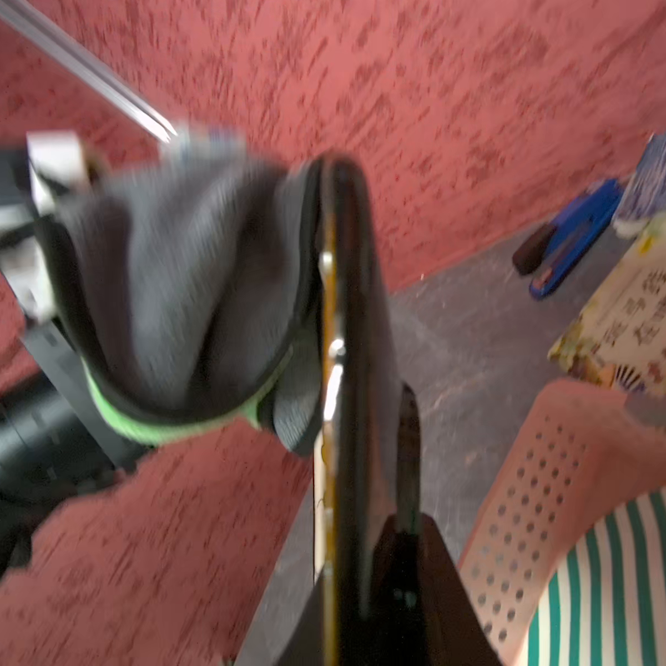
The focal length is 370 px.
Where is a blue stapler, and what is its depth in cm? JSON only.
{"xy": [564, 239], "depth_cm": 45.2}
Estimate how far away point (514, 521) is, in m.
0.288
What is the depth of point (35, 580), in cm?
53.8
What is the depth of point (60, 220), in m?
0.124
